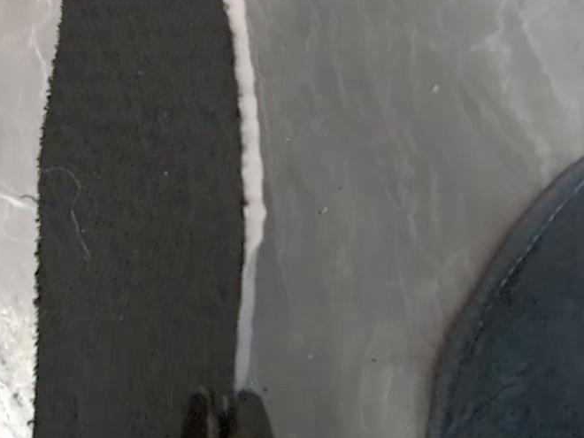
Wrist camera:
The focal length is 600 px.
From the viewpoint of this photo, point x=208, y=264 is 10.0 centimeters away.
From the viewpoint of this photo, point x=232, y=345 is 9.7 centimeters away.
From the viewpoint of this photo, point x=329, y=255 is 19.7 centimeters away.
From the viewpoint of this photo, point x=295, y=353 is 19.5 centimeters away.
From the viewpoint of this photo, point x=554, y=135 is 19.6 centimeters away.
